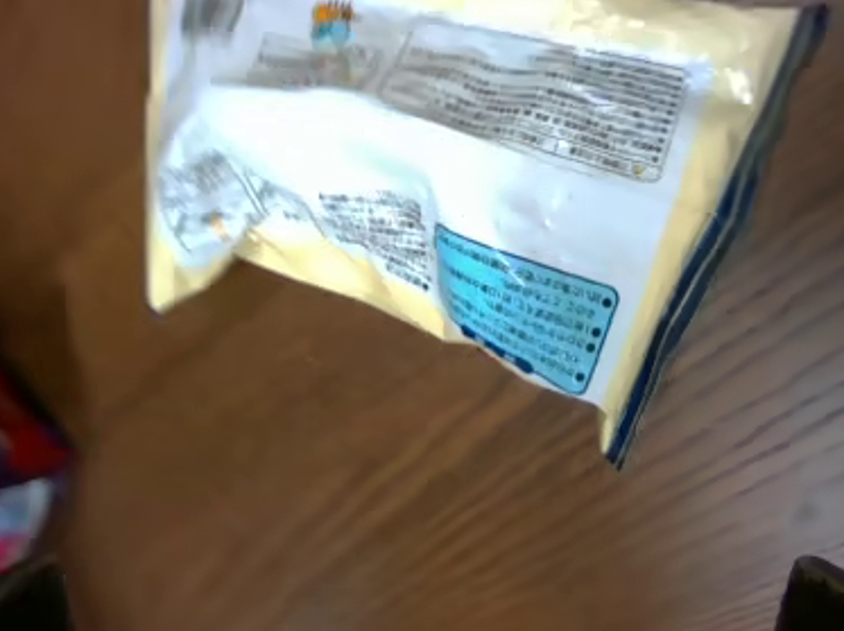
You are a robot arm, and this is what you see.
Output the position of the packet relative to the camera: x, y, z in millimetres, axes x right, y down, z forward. 13, -54, 215
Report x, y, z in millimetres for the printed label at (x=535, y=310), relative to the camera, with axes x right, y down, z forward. 33, -5, 215
